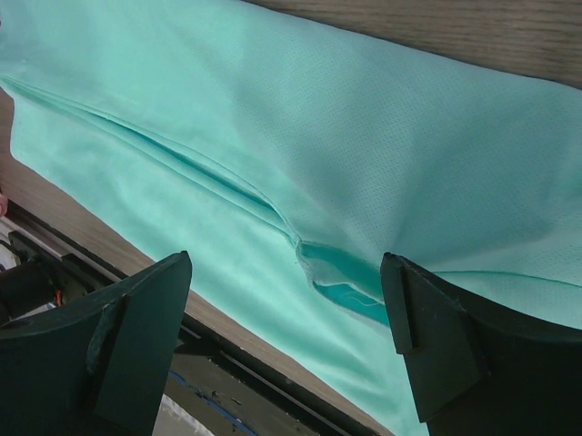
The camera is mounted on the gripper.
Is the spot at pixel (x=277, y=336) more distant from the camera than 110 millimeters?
yes
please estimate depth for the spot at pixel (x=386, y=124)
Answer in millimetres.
175 millimeters
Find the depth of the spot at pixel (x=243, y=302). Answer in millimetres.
279 millimeters
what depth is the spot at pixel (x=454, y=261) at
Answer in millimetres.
177 millimeters
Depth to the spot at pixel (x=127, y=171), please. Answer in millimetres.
303 millimeters
